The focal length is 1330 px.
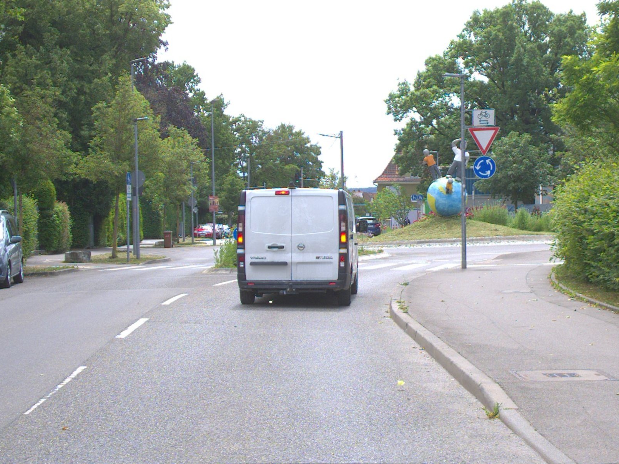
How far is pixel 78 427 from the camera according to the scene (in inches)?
373

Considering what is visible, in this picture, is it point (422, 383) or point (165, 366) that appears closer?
point (422, 383)

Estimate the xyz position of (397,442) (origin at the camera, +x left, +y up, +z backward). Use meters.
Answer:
(-0.59, -1.41, -8.92)

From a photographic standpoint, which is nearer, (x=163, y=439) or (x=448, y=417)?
(x=163, y=439)

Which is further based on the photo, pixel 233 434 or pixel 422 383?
pixel 422 383

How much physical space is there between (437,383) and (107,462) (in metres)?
4.56

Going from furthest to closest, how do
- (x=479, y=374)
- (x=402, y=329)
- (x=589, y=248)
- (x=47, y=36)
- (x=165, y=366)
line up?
(x=47, y=36) > (x=589, y=248) > (x=402, y=329) > (x=165, y=366) > (x=479, y=374)

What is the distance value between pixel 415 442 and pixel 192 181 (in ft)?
220

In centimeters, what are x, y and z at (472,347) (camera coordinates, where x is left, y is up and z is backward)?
(-172, -121, -1405)

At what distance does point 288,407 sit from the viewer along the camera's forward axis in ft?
34.4

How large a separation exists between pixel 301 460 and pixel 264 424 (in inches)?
57.8

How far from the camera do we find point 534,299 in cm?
2166

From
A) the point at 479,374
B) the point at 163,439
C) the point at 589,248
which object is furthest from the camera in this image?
the point at 589,248

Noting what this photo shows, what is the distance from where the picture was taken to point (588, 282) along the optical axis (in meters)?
24.6

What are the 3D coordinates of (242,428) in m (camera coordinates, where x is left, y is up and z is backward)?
(0.47, -1.39, -9.43)

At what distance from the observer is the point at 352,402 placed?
1079cm

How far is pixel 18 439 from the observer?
8.91 meters

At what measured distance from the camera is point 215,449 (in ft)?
28.4

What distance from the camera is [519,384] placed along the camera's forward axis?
431 inches

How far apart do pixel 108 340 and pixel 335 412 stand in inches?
238

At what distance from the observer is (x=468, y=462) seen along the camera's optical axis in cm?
820

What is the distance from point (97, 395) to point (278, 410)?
1.70 m

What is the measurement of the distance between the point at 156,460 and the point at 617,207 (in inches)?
557
